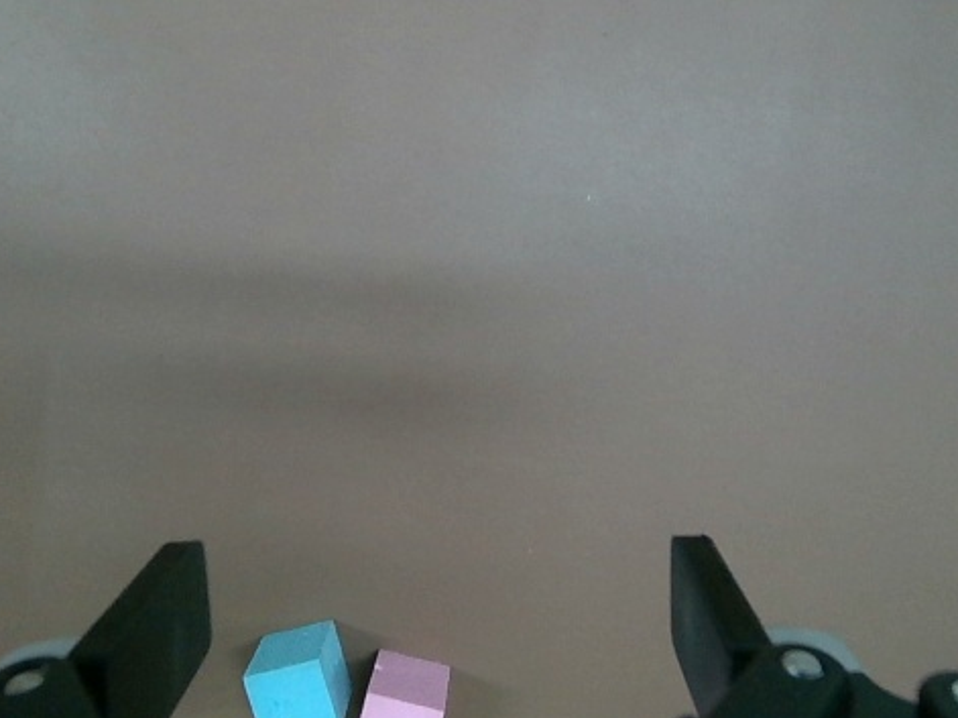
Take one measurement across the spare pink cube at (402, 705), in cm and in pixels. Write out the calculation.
Physical size ≈ 6.1 cm
Opposite edges: (364, 696), (443, 715)
Apparent size = √((443 - 364)² + (715 - 696)²) = 81 px
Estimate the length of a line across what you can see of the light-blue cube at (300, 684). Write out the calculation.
Physical size ≈ 7.4 cm
Opposite edges: (249, 698), (347, 673)
Apparent size = √((347 - 249)² + (698 - 673)²) = 101 px
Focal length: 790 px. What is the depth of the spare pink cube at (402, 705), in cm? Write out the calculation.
Depth = focal length × physical size / apparent size = 790 × 6.1 / 81 = 59.5 cm
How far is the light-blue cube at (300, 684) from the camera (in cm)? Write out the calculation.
Depth = focal length × physical size / apparent size = 790 × 7.4 / 101 = 57.9 cm
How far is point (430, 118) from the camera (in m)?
0.600
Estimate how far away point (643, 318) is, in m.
0.608
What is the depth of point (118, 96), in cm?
60.5
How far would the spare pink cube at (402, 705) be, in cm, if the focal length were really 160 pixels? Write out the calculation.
Depth = focal length × physical size / apparent size = 160 × 6.1 / 81 = 12.0 cm
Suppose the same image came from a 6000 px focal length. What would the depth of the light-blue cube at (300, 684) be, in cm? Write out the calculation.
Depth = focal length × physical size / apparent size = 6000 × 7.4 / 101 = 439.6 cm
